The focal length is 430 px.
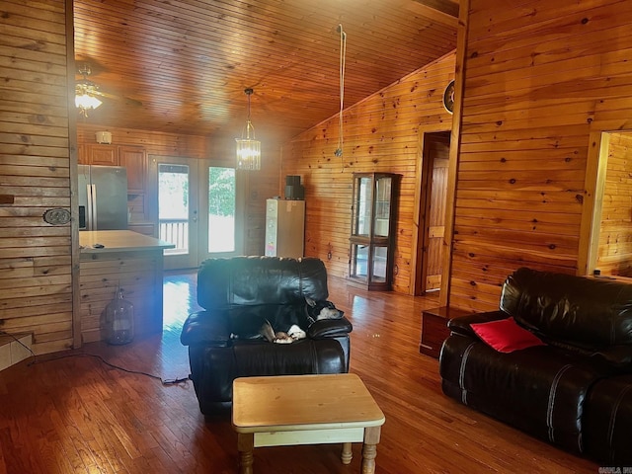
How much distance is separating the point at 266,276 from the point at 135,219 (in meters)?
4.46

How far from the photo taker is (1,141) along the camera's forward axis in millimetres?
3160

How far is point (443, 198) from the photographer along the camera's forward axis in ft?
20.2

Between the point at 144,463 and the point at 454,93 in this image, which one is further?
the point at 454,93

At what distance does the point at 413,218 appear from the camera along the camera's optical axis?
19.5ft

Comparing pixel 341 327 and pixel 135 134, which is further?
pixel 135 134

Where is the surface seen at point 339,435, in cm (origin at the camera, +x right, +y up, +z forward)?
(10, -85, 185)

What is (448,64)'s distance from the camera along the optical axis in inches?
209

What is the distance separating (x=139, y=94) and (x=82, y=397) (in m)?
4.09

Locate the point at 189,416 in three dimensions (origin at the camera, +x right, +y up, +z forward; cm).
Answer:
(-77, -109, 262)

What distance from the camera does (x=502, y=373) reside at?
8.54 feet

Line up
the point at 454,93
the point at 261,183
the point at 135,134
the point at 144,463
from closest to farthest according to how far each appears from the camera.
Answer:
the point at 144,463 → the point at 454,93 → the point at 135,134 → the point at 261,183

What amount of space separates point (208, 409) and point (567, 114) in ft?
10.6

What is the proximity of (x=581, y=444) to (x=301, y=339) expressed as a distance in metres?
1.67

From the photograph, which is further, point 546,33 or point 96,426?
point 546,33

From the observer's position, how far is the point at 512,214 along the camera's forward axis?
3547mm

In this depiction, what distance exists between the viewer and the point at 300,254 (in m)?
7.87

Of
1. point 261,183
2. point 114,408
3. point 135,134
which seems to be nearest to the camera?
point 114,408

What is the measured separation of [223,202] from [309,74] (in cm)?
322

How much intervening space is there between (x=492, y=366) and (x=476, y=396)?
0.26 metres

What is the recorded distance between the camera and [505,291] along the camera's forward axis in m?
3.23

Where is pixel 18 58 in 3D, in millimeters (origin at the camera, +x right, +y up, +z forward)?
(-2177, 1303, 3148)

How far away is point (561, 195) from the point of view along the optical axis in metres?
3.25
